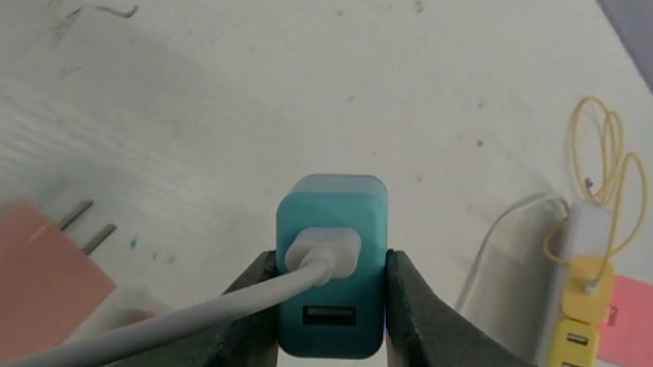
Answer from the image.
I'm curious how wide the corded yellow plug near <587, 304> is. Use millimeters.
Roughly 29 millimeters.

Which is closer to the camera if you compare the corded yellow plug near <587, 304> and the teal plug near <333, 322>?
The teal plug.

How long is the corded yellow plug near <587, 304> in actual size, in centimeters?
Roughly 4.3 centimeters.

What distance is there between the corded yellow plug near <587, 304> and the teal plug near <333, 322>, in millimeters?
Roughly 272 millimeters.

